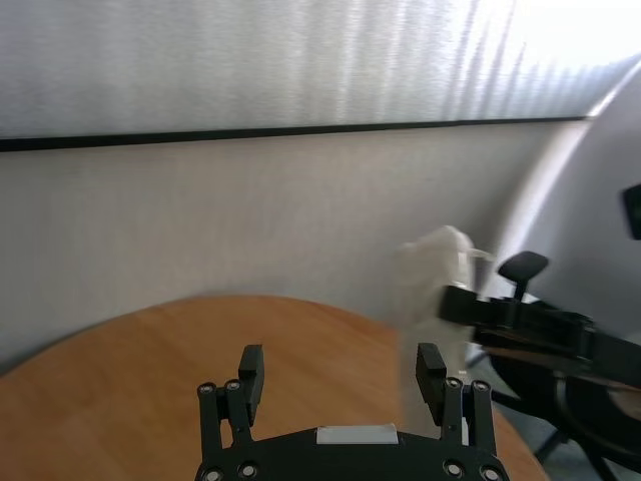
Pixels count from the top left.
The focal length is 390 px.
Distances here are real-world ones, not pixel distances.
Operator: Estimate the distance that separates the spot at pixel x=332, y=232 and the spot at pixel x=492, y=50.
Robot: 0.459 meters.
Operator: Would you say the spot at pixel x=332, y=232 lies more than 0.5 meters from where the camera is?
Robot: Yep.
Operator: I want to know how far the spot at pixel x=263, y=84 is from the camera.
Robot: 0.489 meters.
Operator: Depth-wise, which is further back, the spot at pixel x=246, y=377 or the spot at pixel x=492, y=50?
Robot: The spot at pixel x=492, y=50.
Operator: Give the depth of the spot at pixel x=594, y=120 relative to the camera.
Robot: 1.125 meters.
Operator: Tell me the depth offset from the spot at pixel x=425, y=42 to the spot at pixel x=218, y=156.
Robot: -0.103 meters.
